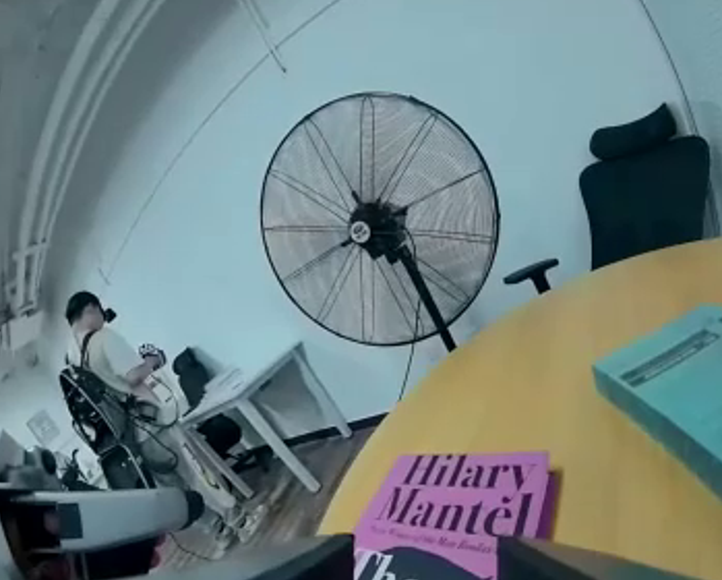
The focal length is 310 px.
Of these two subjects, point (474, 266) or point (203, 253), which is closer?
point (474, 266)

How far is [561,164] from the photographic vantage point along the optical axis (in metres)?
1.115

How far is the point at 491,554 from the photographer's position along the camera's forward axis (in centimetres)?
13.4

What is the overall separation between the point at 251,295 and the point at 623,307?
1905 mm

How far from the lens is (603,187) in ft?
3.257

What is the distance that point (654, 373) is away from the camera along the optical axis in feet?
0.607

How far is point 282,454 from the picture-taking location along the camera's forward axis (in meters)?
1.538

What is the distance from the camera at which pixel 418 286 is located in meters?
1.034

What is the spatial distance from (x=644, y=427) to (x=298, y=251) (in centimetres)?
103.3

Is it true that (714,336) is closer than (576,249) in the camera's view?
Yes

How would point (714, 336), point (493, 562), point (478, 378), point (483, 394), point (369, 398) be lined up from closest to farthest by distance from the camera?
point (493, 562) < point (714, 336) < point (483, 394) < point (478, 378) < point (369, 398)

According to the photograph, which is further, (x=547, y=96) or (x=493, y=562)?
(x=547, y=96)

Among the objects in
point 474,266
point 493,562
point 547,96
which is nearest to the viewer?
point 493,562

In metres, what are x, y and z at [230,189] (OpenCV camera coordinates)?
(-0.727, -0.573, 1.800)

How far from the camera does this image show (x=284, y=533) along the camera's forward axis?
4.439ft

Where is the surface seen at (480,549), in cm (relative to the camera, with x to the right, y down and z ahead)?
(7.0, 16.1, 14.1)

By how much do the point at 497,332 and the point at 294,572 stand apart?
21.11 inches

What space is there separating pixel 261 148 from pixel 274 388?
147.4 cm

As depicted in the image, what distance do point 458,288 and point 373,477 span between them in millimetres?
698

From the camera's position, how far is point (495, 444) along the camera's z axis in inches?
10.56

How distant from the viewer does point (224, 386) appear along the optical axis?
1.814 m

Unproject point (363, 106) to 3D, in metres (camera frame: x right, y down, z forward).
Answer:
(-0.010, -0.510, 0.872)

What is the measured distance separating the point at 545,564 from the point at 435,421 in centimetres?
34.1
